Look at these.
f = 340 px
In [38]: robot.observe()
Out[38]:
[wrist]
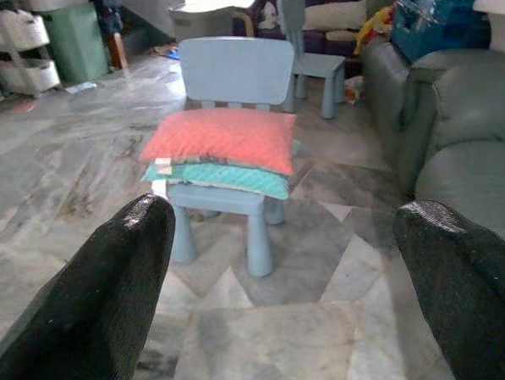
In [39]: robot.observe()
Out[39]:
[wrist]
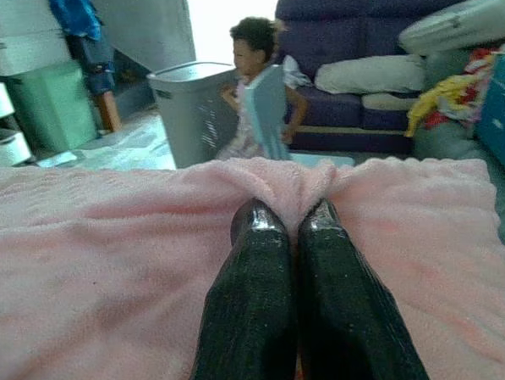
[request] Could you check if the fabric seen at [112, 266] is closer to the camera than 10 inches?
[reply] Yep
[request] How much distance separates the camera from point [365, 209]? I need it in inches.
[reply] 4.7
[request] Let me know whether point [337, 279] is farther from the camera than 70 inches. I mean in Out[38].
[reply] Nope
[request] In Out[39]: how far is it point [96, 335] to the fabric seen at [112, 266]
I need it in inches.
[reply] 0.8
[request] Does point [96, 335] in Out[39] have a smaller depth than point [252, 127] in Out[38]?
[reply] Yep
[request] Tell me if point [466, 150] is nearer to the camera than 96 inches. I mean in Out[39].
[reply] Yep
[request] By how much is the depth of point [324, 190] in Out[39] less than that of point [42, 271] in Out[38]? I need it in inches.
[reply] 43.6
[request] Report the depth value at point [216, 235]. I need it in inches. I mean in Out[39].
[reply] 4.2
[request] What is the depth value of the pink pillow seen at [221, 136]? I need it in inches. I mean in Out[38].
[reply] 38.0
